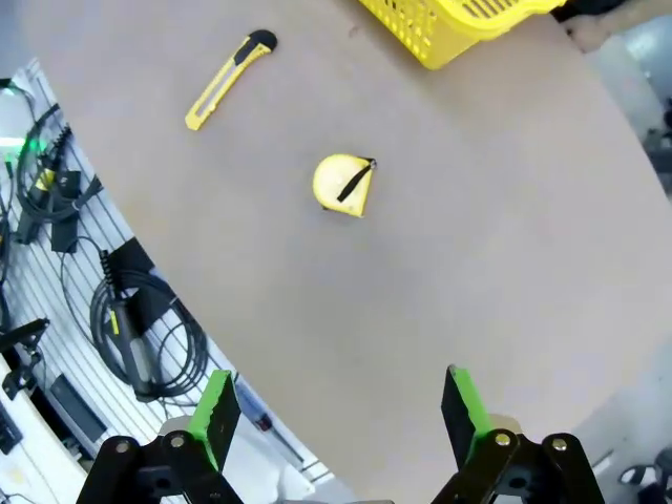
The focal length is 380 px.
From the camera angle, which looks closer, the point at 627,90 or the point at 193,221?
the point at 193,221

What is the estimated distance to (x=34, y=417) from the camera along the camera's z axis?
22.13 inches

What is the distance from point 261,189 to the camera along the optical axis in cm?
41.2

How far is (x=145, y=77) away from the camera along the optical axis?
40.3cm

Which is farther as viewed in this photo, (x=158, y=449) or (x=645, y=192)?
(x=645, y=192)

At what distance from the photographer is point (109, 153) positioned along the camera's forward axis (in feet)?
1.368

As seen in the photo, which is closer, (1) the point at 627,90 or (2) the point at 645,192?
(2) the point at 645,192

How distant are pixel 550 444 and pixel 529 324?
37.7 cm

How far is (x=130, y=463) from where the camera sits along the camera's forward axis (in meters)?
0.079

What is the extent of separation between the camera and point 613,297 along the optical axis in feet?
1.323

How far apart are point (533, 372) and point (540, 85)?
352mm

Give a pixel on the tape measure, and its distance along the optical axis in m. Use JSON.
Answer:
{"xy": [342, 184], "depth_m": 0.382}

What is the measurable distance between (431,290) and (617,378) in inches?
12.67

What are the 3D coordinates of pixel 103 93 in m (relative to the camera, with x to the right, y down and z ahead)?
(-0.310, -0.223, 0.408)

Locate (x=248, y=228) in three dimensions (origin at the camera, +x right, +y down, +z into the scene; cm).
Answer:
(-9.8, -3.7, 41.8)

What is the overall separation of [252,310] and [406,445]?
0.258 m

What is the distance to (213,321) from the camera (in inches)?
17.07

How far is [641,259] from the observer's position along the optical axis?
394 millimetres
